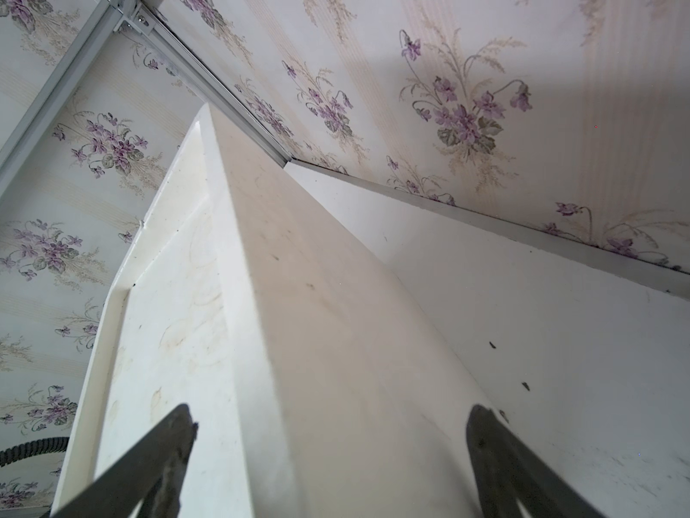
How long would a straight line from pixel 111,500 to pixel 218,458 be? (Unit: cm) 9
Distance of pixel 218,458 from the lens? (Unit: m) 0.14
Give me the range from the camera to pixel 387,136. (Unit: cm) 38
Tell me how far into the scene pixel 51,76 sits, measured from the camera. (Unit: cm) 45
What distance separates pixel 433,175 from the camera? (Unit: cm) 39
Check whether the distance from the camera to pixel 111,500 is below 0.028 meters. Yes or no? No.
